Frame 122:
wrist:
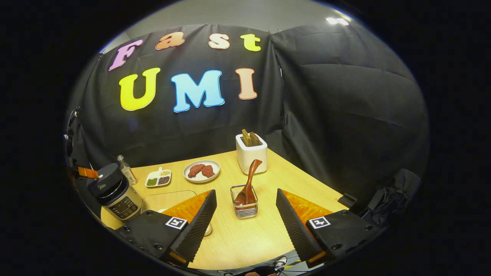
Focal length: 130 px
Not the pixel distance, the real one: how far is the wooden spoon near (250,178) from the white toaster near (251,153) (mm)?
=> Between the wooden spoon near (250,178) and the white toaster near (251,153), the distance is 171 millimeters.
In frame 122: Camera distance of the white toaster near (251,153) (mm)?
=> From where the picture was taken, the white toaster near (251,153) is about 543 millimeters away.
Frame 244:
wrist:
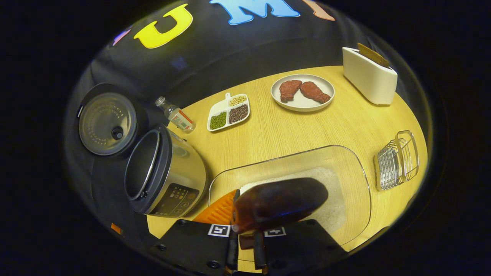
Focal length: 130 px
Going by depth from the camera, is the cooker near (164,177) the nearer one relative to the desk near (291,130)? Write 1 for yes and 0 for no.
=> 1
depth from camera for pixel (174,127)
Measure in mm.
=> The z-distance from the camera to pixel (174,127) is 576 millimeters.
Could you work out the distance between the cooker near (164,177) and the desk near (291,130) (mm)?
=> The distance separating the cooker near (164,177) and the desk near (291,130) is roughly 304 millimeters.
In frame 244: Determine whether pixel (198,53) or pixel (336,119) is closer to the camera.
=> From the camera's viewpoint, the closer of pixel (198,53) and pixel (336,119) is pixel (336,119).
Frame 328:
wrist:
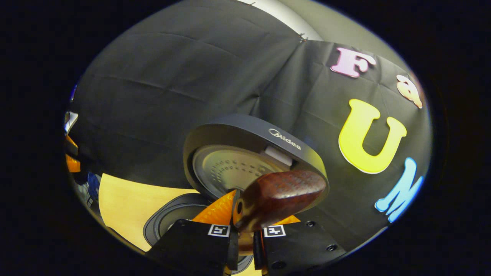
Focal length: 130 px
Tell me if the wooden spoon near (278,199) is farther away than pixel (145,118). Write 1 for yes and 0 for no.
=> 0
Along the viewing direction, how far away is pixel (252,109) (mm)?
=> The estimated depth of pixel (252,109) from the camera is 817 millimeters.
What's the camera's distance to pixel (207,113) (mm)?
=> Along the camera's viewing axis, pixel (207,113) is 697 millimeters out.
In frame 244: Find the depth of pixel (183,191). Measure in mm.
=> Pixel (183,191) sits 186 millimeters from the camera.
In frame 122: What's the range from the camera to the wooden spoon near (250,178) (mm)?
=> Along the camera's viewing axis, the wooden spoon near (250,178) is 391 millimeters out.
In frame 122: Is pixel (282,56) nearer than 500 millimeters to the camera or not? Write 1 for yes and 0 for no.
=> 0
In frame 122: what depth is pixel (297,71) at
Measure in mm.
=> From the look of it, pixel (297,71) is 795 millimeters from the camera.
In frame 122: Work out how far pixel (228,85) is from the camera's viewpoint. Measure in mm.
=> Pixel (228,85) sits 842 millimeters from the camera.
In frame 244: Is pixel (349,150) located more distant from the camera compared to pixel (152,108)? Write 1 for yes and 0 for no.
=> 0
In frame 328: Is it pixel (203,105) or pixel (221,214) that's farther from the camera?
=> Comparing pixel (203,105) with pixel (221,214), the object at greater depth is pixel (203,105).
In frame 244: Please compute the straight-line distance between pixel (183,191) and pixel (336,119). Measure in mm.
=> The vector from pixel (183,191) to pixel (336,119) has a length of 407 millimeters.
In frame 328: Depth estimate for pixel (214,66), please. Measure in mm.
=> The depth of pixel (214,66) is 582 millimeters.
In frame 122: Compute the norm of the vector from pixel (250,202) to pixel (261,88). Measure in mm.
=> Measured in 3D, the distance from pixel (250,202) to pixel (261,88) is 989 millimeters.
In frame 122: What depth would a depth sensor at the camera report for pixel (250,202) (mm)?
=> The z-distance from the camera to pixel (250,202) is 329 millimeters.
